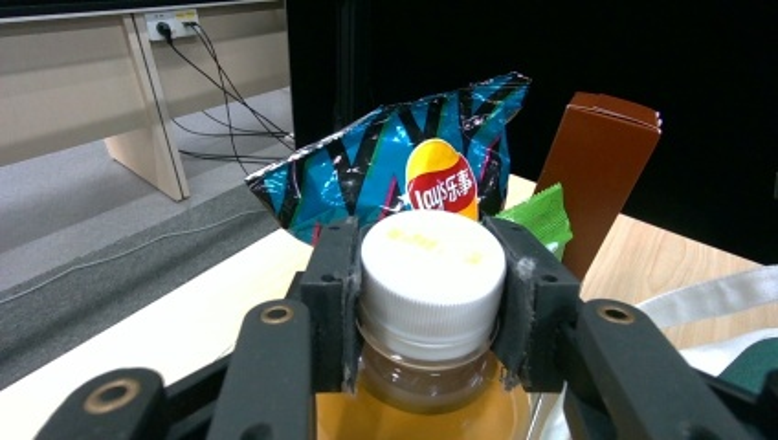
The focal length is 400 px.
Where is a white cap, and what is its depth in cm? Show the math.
Location: (433, 255)
Endpoints: (364, 283), (502, 288)
Size in pixels = sqrt((502 - 364)**2 + (288 - 283)**2) = 138 px
Real size ~ 2.8 cm
Distance = focal length * real size / size in pixels = 400 * 2.8 / 138 = 8.1 cm
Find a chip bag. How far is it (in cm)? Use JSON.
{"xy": [419, 158], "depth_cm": 19.8}
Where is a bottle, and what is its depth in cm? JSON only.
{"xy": [430, 395], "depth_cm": 8.3}
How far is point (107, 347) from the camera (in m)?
0.302
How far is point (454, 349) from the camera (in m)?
0.080
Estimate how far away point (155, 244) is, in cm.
137.1
